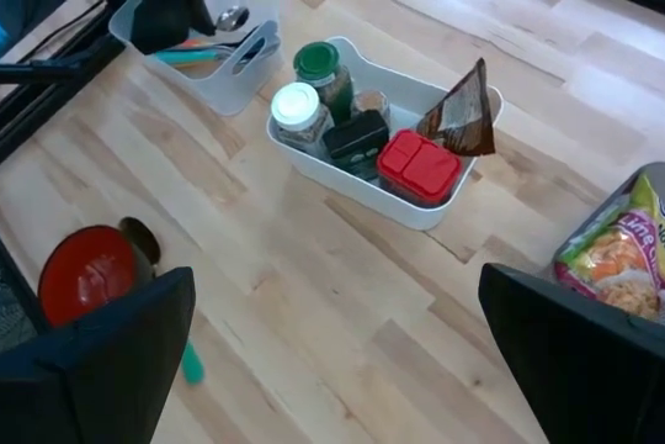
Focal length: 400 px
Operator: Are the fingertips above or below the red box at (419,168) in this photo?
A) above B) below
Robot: B)
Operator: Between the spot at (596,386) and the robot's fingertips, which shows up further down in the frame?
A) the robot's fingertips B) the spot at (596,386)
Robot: B)
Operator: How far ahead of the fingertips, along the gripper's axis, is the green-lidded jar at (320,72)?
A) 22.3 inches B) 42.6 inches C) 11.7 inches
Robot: C)
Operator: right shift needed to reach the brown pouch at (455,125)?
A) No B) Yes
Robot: B)
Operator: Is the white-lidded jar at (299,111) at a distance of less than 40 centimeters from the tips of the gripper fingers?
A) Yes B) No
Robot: A)
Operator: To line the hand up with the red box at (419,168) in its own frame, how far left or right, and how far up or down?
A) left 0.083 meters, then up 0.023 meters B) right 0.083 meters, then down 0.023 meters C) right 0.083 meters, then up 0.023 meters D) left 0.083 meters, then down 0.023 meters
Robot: B)
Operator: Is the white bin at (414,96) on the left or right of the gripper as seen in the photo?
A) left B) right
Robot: B)
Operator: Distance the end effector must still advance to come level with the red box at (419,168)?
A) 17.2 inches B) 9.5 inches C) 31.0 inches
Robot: B)
